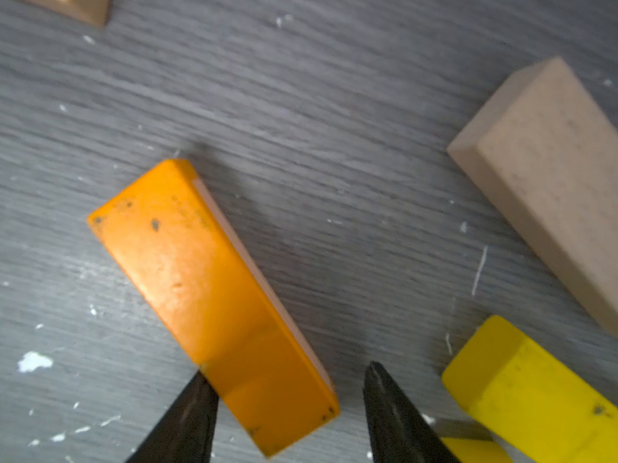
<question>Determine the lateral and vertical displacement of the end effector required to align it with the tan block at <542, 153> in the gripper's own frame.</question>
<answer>63mm right, then 69mm up</answer>
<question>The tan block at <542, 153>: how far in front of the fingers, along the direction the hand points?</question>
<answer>10mm</answer>
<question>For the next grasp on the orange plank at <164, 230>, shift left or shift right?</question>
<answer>left</answer>
